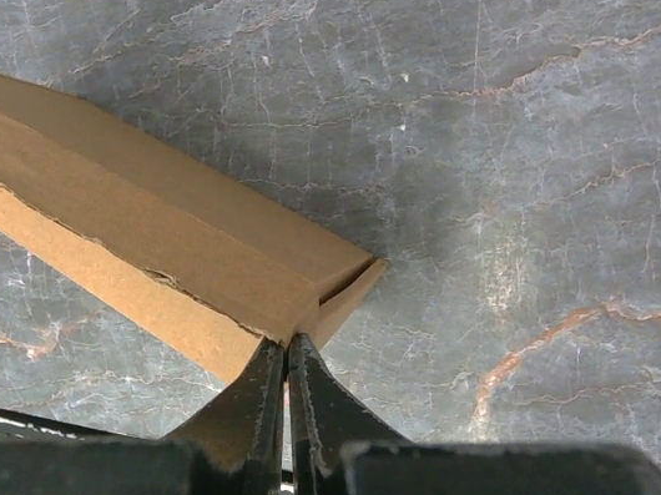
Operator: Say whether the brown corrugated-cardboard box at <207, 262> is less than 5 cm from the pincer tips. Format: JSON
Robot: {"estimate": true}
